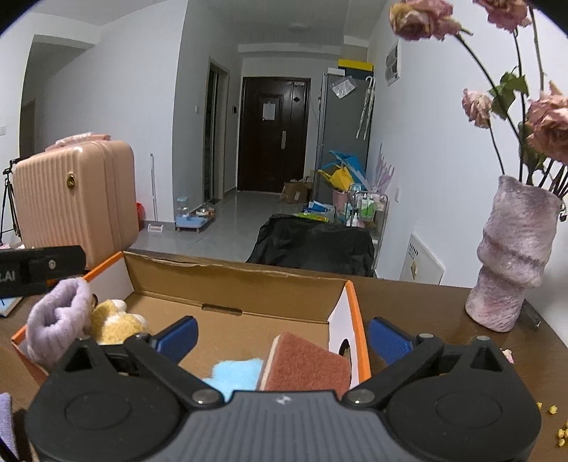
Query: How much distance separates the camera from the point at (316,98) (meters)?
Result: About 3.92 metres
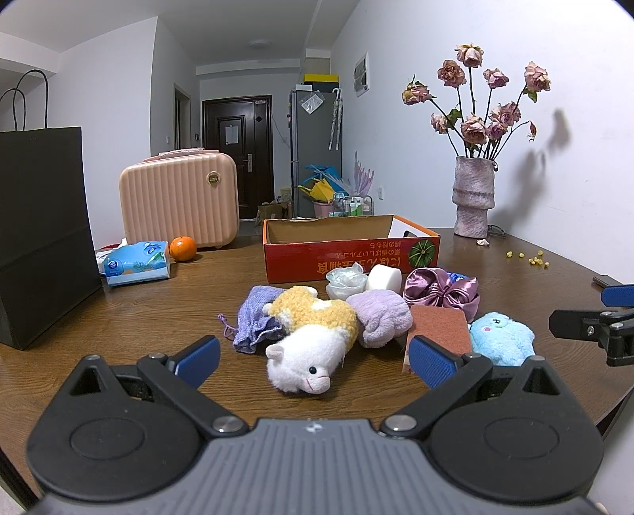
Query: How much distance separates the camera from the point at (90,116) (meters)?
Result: About 2.10 metres
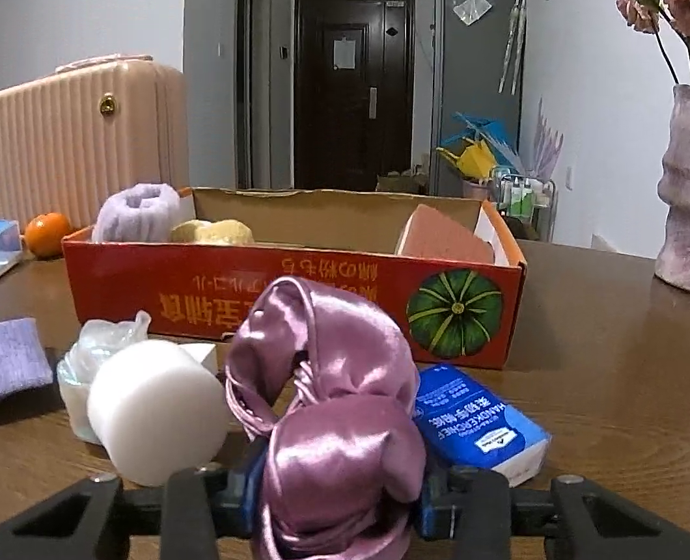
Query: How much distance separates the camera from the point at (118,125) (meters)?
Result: About 0.53 metres
